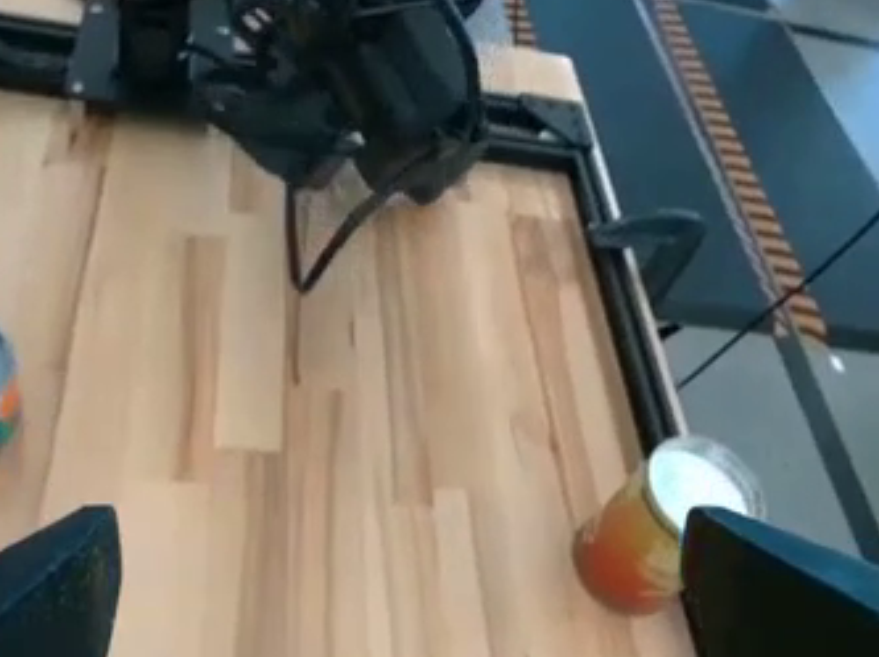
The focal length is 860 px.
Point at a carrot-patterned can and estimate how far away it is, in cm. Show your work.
Position in the image: (695, 476)
Edge pixels: (589, 592), (735, 458)
Span in pixels = sqrt((735 - 589)**2 + (592 - 458)**2) = 198 px
Real span ~ 11.6 cm
Distance from the camera = focal length * real span / span in pixels = 860 * 11.6 / 198 = 50.4 cm
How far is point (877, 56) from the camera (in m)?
2.886
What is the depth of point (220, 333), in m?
0.580
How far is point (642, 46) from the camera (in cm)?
259.2
